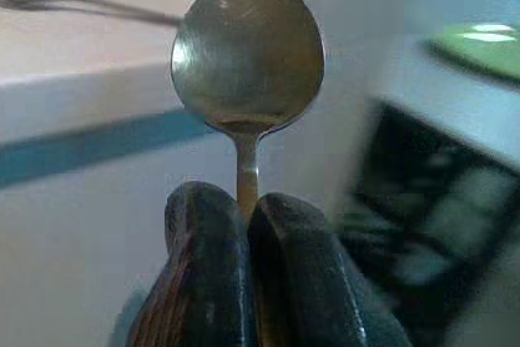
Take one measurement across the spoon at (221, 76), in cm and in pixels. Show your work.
True size: about 4.0 cm
Opposite edges: (171, 49), (298, 118)
Size in pixels = sqrt((298 - 171)^2 + (118 - 49)^2) = 145 px
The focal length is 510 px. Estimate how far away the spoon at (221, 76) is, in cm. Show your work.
Depth = focal length * true size / size in pixels = 510 * 4.0 / 145 = 14.1 cm
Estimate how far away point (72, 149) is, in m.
0.295
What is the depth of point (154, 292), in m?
0.072
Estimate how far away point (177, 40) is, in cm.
13.9
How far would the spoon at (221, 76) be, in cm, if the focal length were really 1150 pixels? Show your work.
Depth = focal length * true size / size in pixels = 1150 * 4.0 / 145 = 31.7 cm
